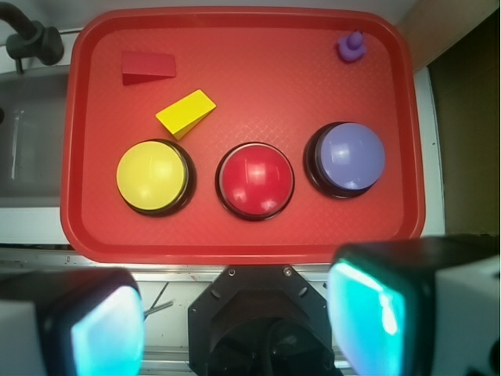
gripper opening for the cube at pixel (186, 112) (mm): 33
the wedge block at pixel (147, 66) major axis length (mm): 61
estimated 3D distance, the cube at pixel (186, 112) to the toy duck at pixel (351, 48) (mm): 210
